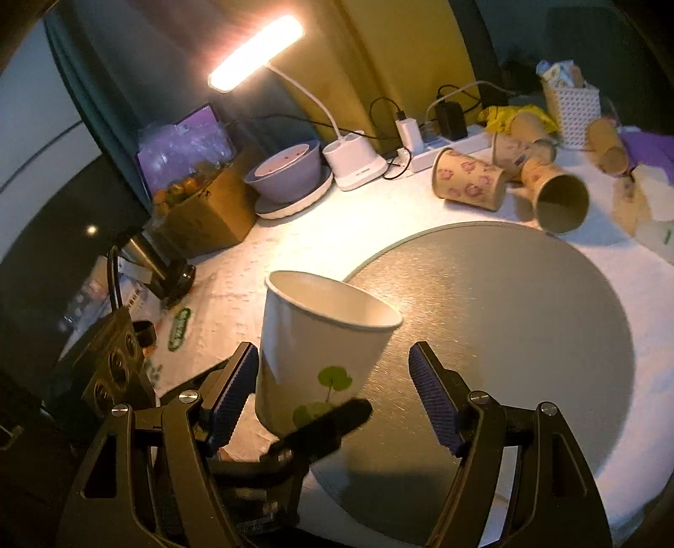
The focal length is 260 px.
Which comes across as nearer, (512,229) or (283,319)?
(283,319)

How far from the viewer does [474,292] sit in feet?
0.692

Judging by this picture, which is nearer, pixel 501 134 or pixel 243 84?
pixel 501 134

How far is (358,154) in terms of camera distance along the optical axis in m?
0.454

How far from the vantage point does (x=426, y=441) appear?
0.480 feet

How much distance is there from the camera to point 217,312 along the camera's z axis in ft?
1.189

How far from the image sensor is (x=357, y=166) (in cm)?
46.7

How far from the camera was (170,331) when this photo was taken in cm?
38.2

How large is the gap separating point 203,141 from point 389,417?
1.946 feet

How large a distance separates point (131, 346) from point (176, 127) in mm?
533

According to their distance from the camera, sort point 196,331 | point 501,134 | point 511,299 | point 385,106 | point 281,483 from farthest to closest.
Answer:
point 385,106, point 196,331, point 501,134, point 511,299, point 281,483

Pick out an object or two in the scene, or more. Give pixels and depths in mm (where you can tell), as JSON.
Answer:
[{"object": "cardboard box", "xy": [206, 211], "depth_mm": 428}, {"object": "mat", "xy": [506, 316], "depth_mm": 180}, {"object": "lit desk lamp", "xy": [354, 165], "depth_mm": 464}, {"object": "white basket", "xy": [571, 110]}, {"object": "purple bowl", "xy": [286, 169], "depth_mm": 415}]

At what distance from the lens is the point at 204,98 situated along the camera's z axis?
0.452 metres

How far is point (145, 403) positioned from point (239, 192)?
1.498 ft

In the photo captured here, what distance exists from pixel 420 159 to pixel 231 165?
1.204ft

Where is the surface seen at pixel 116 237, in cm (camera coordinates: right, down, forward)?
(-43.8, -7.7, 38.3)

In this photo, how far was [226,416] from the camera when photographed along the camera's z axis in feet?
0.237

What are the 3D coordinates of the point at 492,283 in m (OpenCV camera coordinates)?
(0.146, 0.007, 0.207)
